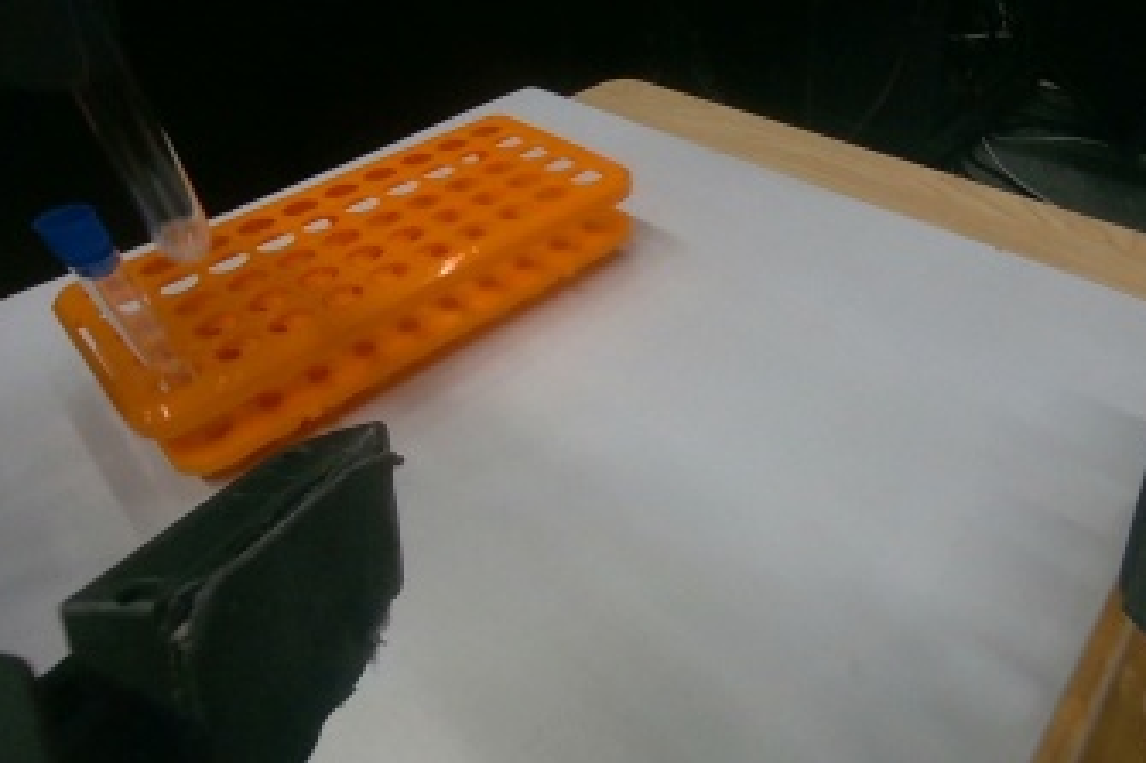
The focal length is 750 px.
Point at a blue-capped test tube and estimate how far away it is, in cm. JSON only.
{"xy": [73, 230], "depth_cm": 22.8}
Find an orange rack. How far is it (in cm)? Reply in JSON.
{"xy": [350, 278], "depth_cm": 32.0}
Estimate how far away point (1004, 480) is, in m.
0.279
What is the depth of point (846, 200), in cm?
43.6
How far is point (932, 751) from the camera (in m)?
0.211
